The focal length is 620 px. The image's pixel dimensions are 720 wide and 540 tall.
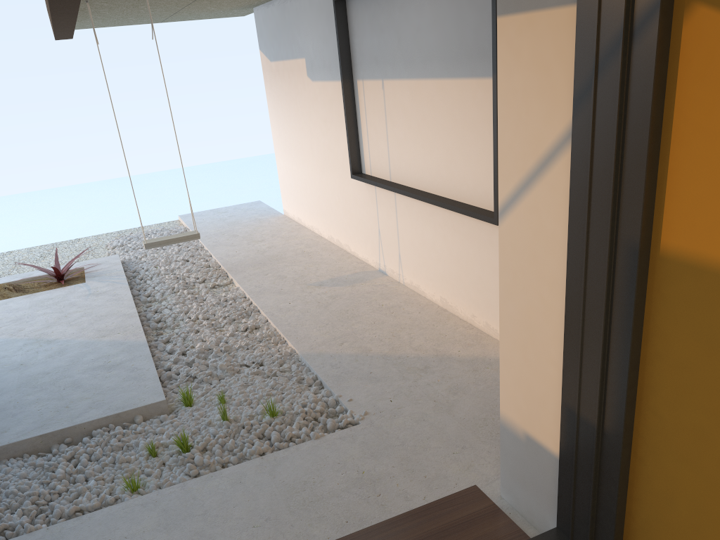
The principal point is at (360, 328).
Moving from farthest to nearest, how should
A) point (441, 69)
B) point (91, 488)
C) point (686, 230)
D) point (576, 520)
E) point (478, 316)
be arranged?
point (478, 316) > point (441, 69) > point (91, 488) > point (576, 520) > point (686, 230)

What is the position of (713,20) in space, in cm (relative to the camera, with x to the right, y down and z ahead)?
(68, -60, 120)

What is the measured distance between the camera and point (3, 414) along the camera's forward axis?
11.0 feet

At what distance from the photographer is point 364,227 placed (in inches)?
204

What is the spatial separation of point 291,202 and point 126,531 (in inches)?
196

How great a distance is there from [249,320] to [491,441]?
225 cm

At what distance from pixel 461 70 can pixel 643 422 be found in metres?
2.38

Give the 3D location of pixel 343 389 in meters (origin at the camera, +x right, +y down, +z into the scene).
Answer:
(-0.09, 0.33, 3.36)

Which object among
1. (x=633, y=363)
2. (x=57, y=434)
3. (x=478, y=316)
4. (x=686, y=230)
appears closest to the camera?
(x=686, y=230)

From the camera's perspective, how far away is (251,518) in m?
2.48

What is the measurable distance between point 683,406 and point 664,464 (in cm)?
19

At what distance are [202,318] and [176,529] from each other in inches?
92.7

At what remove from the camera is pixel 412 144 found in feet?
13.3

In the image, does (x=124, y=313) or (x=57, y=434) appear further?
(x=124, y=313)

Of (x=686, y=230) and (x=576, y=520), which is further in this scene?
(x=576, y=520)

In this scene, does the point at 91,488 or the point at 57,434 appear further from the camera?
the point at 57,434

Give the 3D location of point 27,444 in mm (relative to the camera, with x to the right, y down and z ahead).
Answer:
(-1668, 578, 3110)

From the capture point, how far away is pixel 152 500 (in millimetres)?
2650

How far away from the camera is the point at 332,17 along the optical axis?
15.5 feet

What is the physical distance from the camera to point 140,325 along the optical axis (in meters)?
4.36

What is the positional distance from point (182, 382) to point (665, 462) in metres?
2.76

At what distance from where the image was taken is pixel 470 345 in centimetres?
370

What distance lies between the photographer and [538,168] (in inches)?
69.7
